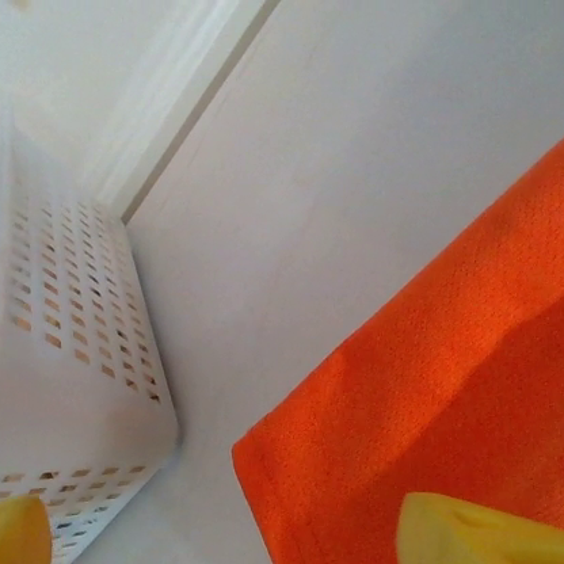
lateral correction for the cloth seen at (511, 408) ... Right.
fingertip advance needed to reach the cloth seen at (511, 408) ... 3.7 cm.
